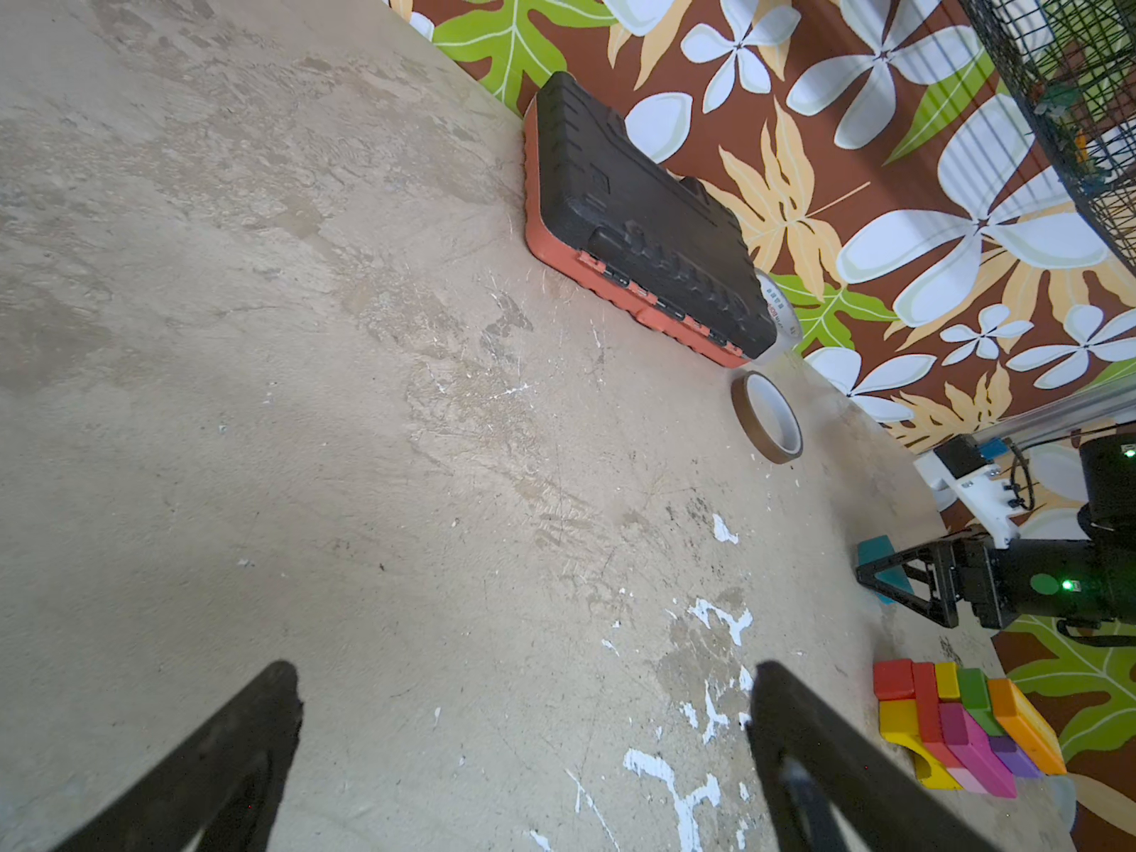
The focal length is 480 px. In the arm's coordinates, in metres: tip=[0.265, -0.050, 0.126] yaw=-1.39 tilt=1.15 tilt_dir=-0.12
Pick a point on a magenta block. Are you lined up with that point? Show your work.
Magenta block: pixel (965, 738)
Where the gripper would land if lowered vertically: (336, 729)
Error right in the picture: about 0.424 m
Error up in the picture: about 0.002 m
Picture right, in the arm's axes = (cos(yaw), sin(yaw)) = (cos(-1.39), sin(-1.39)) = (0.180, -0.984)
Picture up, in the arm's axes = (-sin(yaw), cos(yaw)) = (0.984, 0.180)
Move = error right * picture right + error up * picture up = 0.424 * (0.180, -0.984) + 0.002 * (0.984, 0.180) = (0.078, -0.417) m
Target = tip + move = (0.265, -0.050) + (0.078, -0.417) = (0.343, -0.467) m
Length of the move = sqrt(0.078^2 + (-0.417)^2) = 0.424 m
Lined up (within 0.02 m)? 0.424 >= 0.02, so no
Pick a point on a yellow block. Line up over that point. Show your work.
Yellow block: pixel (899, 729)
Where the gripper would land if lowered vertically: (336, 729)
Error right in the picture: about 0.429 m
Error up in the picture: about 0.009 m
Picture right, in the arm's axes = (cos(yaw), sin(yaw)) = (cos(-1.39), sin(-1.39)) = (0.180, -0.984)
Picture up, in the arm's axes = (-sin(yaw), cos(yaw)) = (0.984, 0.180)
Move = error right * picture right + error up * picture up = 0.429 * (0.180, -0.984) + 0.009 * (0.984, 0.180) = (0.086, -0.421) m
Target = tip + move = (0.265, -0.050) + (0.086, -0.421) = (0.351, -0.471) m
Length of the move = sqrt(0.086^2 + (-0.421)^2) = 0.430 m
Already lined up (within 0.02 m)? 0.430 >= 0.02, so no
